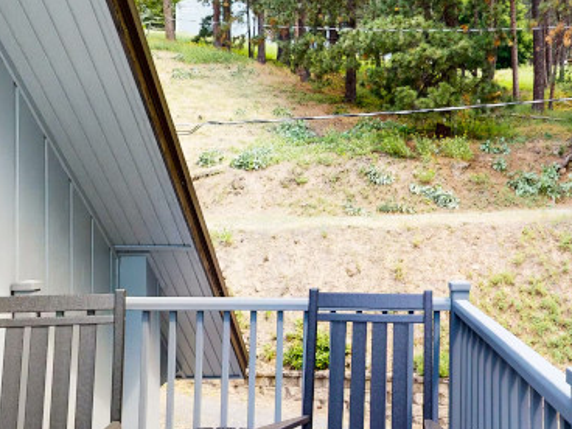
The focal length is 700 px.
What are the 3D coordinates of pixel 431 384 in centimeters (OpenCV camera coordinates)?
(64, 74, 300)

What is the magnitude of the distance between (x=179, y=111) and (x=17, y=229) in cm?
1230

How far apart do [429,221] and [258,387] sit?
164 inches

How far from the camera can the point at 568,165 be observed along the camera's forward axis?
1267 cm

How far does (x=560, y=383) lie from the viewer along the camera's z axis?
164cm

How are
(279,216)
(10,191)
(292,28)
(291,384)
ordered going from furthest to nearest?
(292,28) > (279,216) > (291,384) > (10,191)

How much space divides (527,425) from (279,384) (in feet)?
7.07

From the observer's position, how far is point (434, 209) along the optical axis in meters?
12.2

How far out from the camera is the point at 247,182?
13092 millimetres

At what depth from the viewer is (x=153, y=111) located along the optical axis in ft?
11.8

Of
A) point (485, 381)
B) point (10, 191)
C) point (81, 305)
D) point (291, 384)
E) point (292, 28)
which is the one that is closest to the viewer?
point (485, 381)

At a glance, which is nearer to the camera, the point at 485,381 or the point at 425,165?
the point at 485,381

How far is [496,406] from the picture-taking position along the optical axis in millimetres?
2356

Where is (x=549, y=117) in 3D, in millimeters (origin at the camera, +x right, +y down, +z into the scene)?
(5680, -2101, 14483)

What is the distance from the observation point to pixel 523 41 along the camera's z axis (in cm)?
1614

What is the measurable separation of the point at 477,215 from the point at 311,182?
3083 mm

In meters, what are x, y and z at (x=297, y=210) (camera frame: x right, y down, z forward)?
(0.24, -0.06, 12.31)

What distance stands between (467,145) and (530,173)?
1.35 meters

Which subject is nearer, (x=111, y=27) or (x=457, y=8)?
(x=111, y=27)

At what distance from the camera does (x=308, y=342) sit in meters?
3.18

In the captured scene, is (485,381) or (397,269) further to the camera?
(397,269)

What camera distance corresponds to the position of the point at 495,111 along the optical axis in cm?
1378

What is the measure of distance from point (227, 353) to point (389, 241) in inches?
246
